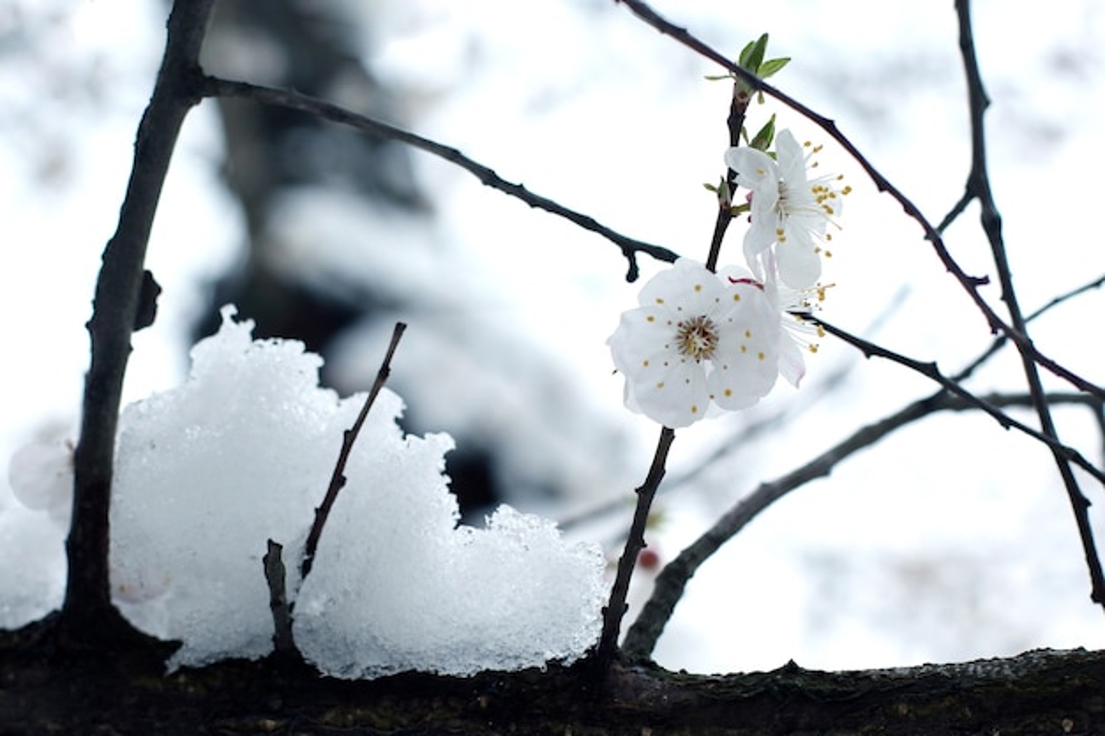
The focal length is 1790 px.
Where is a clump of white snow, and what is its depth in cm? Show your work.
Position in the image: (369, 540)
Endpoints: (119, 449), (595, 636)
Apparent span = sqrt((595 - 119)**2 + (636 - 449)**2) = 511 px
True span ~ 7.7 cm
Distance = focal length * true span / apparent span = 1790 * 7.7 / 511 = 27.0 cm
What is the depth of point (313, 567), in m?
0.267
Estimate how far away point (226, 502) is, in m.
0.270
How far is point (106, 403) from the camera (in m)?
0.247
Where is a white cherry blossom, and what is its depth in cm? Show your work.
Position in the image: (696, 345)
Endpoints: (623, 375), (777, 311)
Apparent span = sqrt((777 - 623)**2 + (375 - 311)**2) = 167 px
True span ~ 2.6 cm
Distance = focal length * true span / apparent span = 1790 * 2.6 / 167 = 27.9 cm
